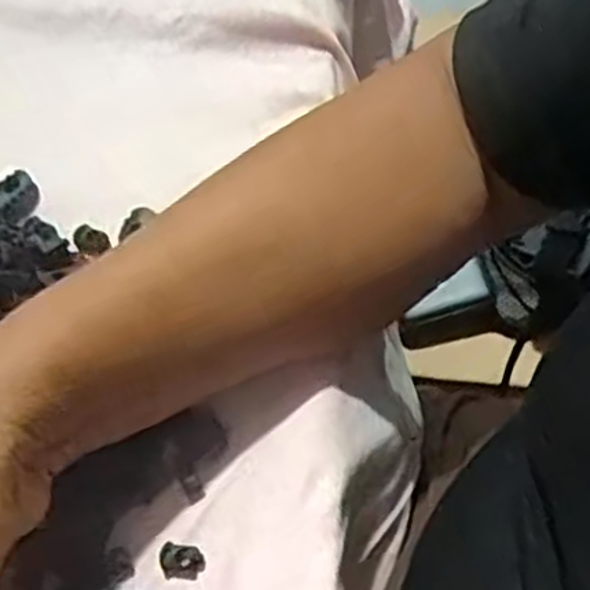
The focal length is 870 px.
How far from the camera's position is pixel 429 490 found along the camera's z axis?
409 mm

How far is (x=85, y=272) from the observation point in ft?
0.987

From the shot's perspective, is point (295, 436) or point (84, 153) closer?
point (295, 436)

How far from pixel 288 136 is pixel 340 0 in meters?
0.148

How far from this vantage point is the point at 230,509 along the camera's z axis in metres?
0.330

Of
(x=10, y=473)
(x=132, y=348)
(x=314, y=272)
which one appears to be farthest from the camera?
(x=314, y=272)

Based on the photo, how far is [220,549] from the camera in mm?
322

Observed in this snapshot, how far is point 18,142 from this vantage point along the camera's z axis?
1.413 feet

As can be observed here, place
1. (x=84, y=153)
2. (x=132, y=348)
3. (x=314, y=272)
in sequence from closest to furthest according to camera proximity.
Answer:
(x=132, y=348)
(x=314, y=272)
(x=84, y=153)

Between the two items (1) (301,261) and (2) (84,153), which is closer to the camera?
(1) (301,261)

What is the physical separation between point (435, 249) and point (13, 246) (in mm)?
173

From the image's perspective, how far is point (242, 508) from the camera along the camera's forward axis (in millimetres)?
329

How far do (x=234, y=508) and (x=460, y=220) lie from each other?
0.141 metres

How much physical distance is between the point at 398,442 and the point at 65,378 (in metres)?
0.163

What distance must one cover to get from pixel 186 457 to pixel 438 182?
0.470 ft

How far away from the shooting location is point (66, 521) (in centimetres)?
32.8

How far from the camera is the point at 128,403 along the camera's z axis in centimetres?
29.2

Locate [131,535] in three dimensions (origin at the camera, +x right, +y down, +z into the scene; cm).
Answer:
(-6.2, 9.2, 32.9)

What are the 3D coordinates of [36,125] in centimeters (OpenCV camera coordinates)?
(-12.4, -8.1, 43.3)

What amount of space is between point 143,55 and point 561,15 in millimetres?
211

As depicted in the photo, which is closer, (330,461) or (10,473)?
(10,473)

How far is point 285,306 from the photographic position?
317 millimetres

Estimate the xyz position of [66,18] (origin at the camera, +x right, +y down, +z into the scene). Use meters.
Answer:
(-0.113, -0.137, 0.449)
